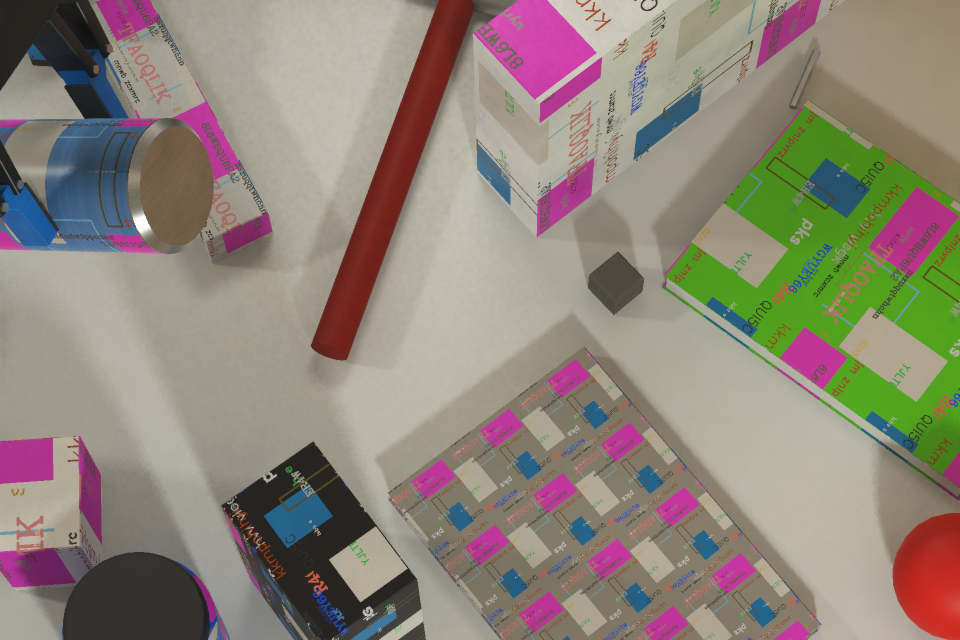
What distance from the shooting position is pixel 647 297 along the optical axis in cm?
153.4

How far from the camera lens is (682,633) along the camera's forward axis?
56.68 inches

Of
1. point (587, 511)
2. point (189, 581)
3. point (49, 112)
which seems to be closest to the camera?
point (189, 581)

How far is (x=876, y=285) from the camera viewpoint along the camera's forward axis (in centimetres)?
151.3

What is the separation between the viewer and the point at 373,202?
1.533m

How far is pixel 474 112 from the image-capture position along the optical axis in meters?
1.583

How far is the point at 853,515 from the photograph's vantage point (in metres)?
1.481

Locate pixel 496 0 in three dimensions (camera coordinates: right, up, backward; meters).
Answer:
(0.011, 0.212, -1.586)

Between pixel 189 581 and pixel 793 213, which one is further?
pixel 793 213

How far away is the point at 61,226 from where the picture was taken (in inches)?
45.86

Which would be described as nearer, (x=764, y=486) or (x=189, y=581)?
(x=189, y=581)

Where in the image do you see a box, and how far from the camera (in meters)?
(49, 512), 1.399 meters

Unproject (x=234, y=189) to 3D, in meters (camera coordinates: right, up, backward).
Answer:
(-0.156, 0.083, -1.524)

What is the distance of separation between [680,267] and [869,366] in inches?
5.28

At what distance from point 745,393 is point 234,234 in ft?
1.114

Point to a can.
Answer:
[113,182]

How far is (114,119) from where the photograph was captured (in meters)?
1.170

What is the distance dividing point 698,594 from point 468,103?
1.202 ft

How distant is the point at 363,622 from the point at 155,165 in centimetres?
30.2
